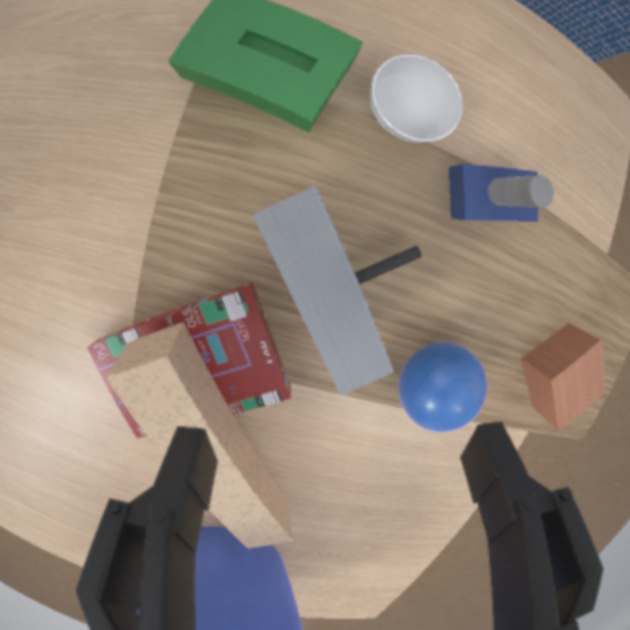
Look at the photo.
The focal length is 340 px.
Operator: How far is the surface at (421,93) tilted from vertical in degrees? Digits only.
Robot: 90
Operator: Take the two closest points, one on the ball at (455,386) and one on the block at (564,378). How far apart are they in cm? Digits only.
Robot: 7
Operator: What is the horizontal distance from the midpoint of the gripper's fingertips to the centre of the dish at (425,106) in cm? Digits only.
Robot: 17
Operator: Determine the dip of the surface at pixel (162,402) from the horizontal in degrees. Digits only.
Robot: 9
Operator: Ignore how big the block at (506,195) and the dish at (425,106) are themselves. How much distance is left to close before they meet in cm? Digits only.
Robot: 2
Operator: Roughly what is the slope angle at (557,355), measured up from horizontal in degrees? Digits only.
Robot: 90
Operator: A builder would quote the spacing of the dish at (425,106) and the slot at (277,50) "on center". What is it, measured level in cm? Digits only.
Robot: 9
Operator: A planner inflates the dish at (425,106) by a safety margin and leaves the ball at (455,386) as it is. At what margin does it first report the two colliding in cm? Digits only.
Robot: 14
